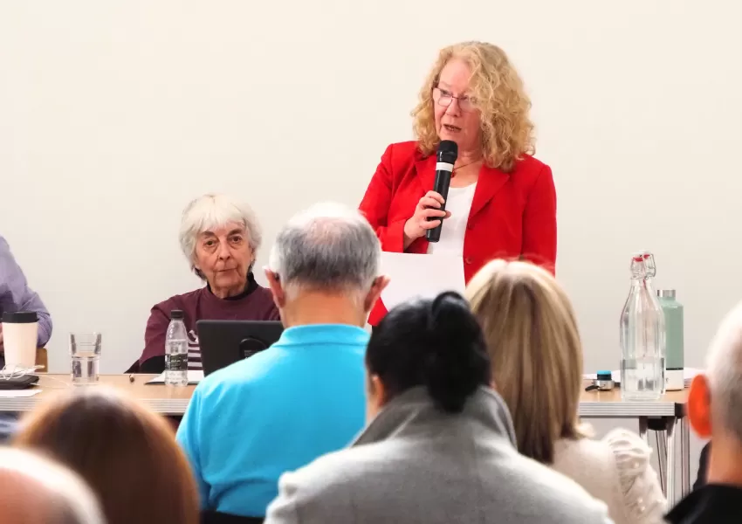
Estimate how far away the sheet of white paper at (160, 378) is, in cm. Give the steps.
Edges: (152, 378), (204, 377)
Real size ≈ 15.5 cm
Size in pixels = √((204 − 152)² + (378 − 377)²) = 52 px
Focal length ≈ 2130 px
Depth = focal length × real size / size in pixels = 2130 × 15.5 / 52 = 634.9 cm
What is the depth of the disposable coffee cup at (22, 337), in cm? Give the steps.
Edges: (19, 311), (21, 370)
Real size ≈ 18.1 cm
Size in pixels = √((21 − 19)² + (370 − 311)²) = 59 px
Depth = focal length × real size / size in pixels = 2130 × 18.1 / 59 = 653.4 cm
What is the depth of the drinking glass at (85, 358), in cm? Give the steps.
Edges: (85, 332), (85, 384)
Real size ≈ 15.7 cm
Size in pixels = 384 − 332 = 52 px
Depth = focal length × real size / size in pixels = 2130 × 15.7 / 52 = 643.1 cm
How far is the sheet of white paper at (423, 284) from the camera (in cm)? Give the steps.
Edges: (379, 272), (464, 272)
Real size ≈ 22.8 cm
Size in pixels = 464 − 379 = 85 px
Depth = focal length × real size / size in pixels = 2130 × 22.8 / 85 = 571.3 cm
